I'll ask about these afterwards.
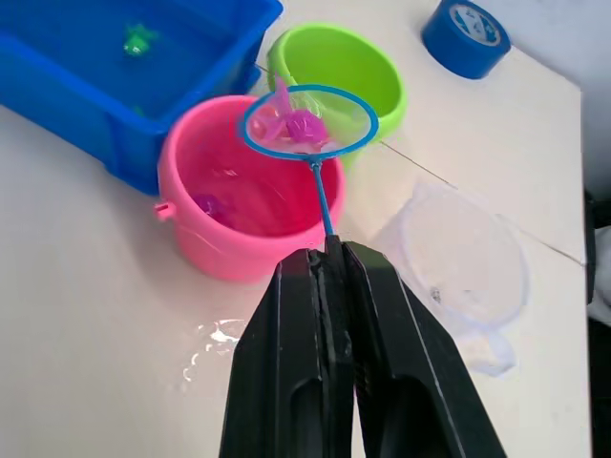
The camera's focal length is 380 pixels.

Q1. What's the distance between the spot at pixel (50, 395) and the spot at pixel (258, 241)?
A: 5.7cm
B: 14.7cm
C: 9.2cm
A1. B

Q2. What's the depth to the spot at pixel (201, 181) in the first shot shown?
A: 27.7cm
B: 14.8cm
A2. A

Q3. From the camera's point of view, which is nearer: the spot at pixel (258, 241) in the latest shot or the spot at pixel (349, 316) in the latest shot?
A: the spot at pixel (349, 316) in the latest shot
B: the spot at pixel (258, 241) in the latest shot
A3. A

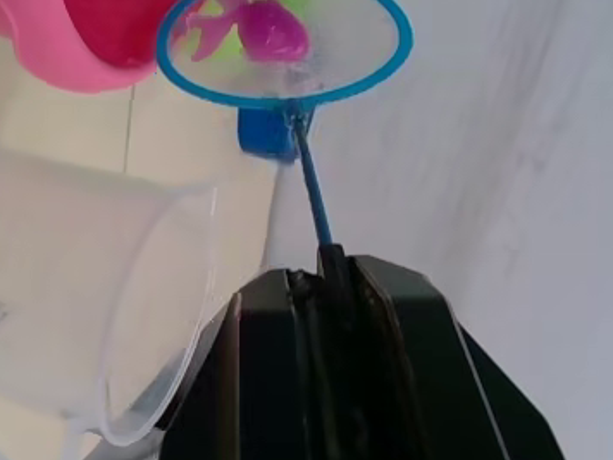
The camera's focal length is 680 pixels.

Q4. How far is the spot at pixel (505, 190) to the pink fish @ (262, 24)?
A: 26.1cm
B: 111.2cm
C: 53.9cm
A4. C

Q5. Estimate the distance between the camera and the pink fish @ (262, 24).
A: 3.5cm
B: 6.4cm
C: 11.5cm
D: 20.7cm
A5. D

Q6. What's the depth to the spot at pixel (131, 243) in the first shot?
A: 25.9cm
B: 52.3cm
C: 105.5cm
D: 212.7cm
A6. A

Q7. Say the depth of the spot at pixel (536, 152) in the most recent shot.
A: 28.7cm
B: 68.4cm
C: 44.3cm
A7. B

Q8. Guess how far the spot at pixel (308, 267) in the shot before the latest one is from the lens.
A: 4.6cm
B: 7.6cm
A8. B

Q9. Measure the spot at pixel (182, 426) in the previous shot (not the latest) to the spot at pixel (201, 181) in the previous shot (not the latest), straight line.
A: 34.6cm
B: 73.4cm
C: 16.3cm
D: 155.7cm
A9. C

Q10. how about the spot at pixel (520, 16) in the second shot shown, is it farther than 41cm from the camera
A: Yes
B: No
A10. A

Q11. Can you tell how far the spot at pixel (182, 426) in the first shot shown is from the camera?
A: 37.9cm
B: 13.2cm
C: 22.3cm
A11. C

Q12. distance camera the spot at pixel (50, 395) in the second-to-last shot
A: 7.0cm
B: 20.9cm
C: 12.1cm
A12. B

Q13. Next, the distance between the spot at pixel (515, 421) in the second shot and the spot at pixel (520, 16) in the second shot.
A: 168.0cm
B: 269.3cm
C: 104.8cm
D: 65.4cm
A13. D

